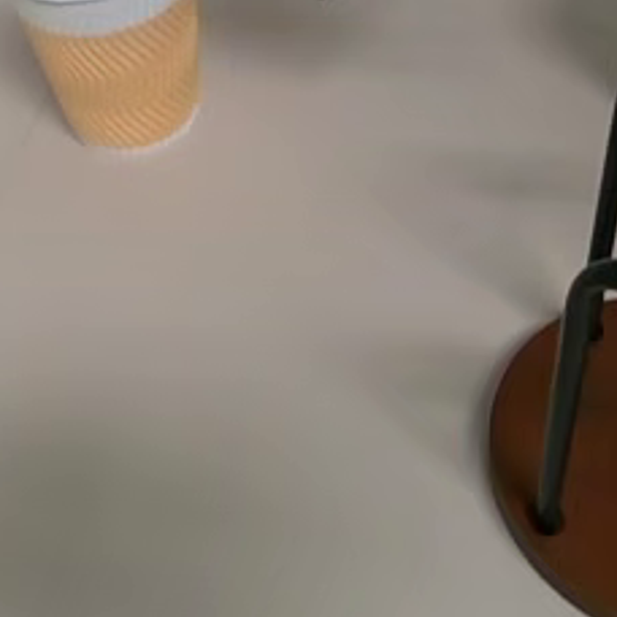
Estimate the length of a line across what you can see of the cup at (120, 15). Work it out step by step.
Physical span ≈ 6.5 cm
Opposite edges: (22, 23), (197, 9)
Span in the image = sqrt((197 - 22)^2 + (23 - 9)^2) = 176 px
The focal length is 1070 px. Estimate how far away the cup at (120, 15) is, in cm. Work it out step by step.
Depth = focal length * physical span / span in the image = 1070 * 6.5 / 176 = 39.5 cm
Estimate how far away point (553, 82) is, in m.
0.403
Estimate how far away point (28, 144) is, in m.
0.426
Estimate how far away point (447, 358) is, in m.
0.331
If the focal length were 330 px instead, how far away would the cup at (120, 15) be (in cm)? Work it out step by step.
Depth = focal length * physical span / span in the image = 330 * 6.5 / 176 = 12.2 cm
